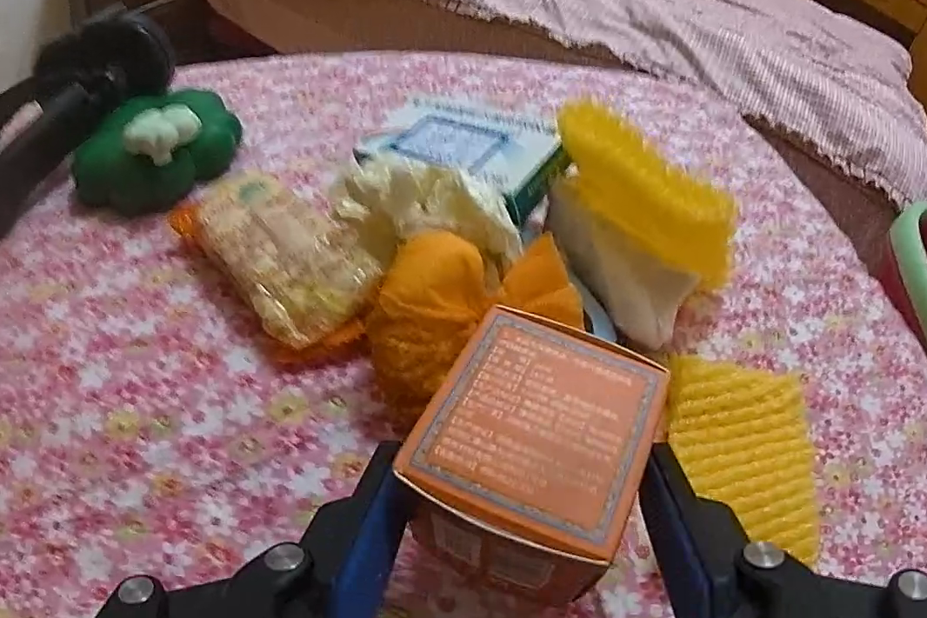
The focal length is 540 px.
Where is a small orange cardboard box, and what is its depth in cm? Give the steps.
Pixel: (538, 438)
Edges: (424, 414), (634, 498)
Size in the image = √((634 - 424)² + (498 - 414)²) = 226 px
Actual size ≈ 4.3 cm
Distance from the camera = focal length × actual size / size in the image = 540 × 4.3 / 226 = 10.3 cm
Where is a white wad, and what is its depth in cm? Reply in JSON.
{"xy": [422, 200], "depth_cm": 17.4}
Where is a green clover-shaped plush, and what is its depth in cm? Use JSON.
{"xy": [156, 147], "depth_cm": 18.2}
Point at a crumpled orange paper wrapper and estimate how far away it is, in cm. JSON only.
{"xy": [451, 308], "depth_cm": 15.7}
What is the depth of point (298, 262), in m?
0.17
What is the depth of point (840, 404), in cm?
20.2
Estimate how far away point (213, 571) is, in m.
0.12
